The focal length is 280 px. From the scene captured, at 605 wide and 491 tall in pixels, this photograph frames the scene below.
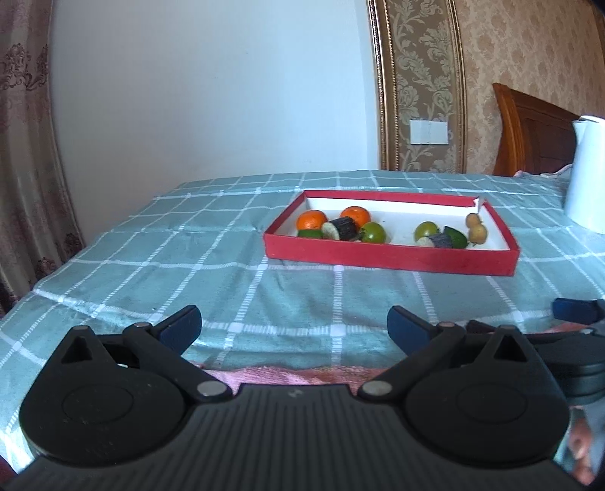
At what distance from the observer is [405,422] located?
1.84 inches

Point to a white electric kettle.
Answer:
(586,169)

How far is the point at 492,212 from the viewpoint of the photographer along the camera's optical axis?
350 mm

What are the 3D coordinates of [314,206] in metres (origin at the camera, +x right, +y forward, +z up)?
(0.034, 0.486, 0.056)

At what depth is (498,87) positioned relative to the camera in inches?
33.62

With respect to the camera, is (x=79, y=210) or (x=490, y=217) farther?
(x=79, y=210)

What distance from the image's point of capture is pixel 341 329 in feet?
0.74

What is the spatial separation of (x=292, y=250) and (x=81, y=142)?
3.318 ft

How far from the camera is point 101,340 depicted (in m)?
0.08

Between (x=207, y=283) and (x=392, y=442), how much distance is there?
0.29 metres

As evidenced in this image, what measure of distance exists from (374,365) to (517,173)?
1157 millimetres

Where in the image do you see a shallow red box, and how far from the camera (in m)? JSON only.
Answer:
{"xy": [390, 259], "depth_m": 0.293}

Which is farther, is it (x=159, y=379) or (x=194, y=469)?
(x=159, y=379)

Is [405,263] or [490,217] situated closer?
[405,263]

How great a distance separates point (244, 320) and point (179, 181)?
2.743ft

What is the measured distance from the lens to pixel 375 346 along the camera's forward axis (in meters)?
0.20

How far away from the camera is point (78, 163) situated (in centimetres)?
82.5

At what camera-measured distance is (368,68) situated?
814mm

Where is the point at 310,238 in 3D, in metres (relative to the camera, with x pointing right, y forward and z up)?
(0.017, 0.314, 0.001)
